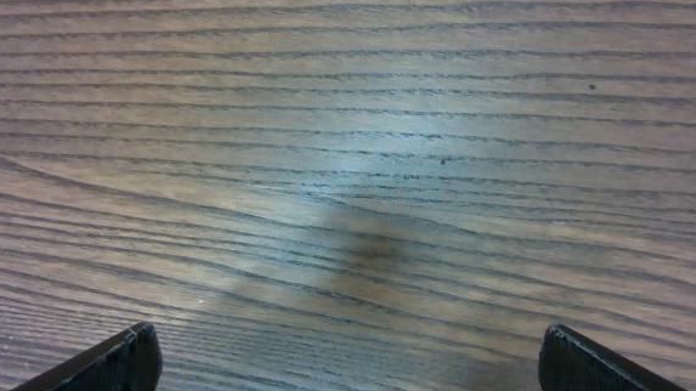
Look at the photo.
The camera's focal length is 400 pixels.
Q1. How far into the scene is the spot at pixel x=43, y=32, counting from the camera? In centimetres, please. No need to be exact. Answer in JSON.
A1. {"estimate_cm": 17}

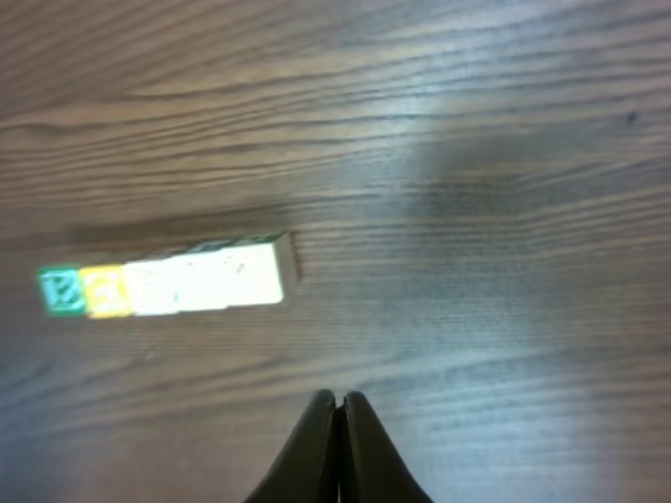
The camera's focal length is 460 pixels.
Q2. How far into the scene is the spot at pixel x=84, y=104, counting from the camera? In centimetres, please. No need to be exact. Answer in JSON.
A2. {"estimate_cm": 26}

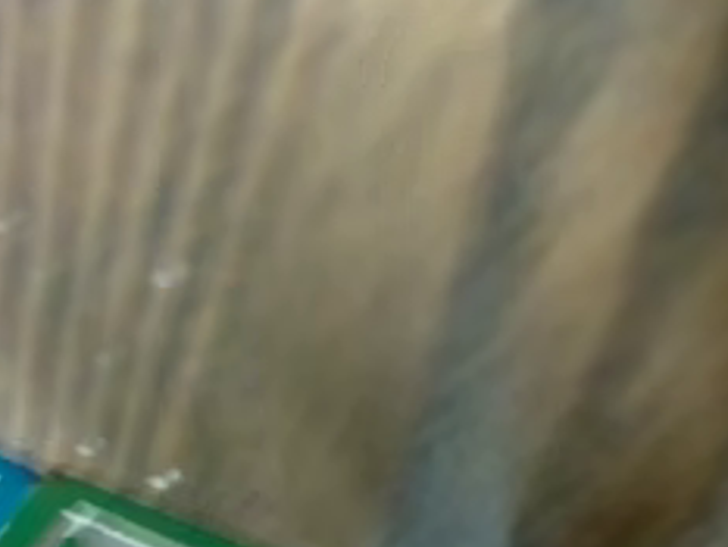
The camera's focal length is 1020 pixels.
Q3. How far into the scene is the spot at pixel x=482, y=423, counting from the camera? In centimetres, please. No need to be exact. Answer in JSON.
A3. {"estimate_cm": 7}

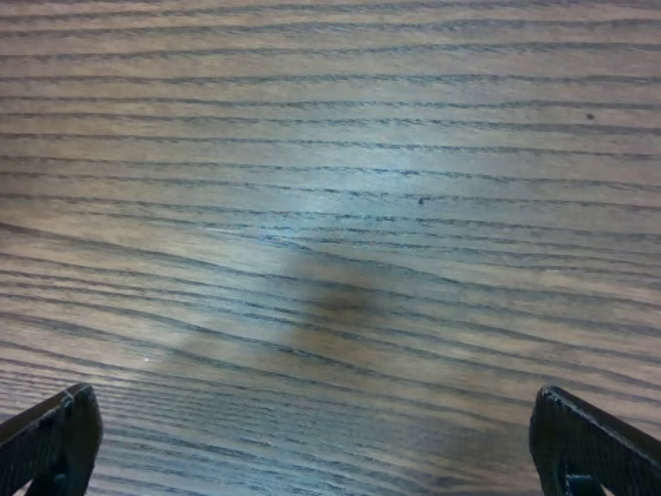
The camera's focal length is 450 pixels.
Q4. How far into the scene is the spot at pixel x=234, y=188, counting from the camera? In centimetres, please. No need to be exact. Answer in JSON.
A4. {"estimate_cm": 16}

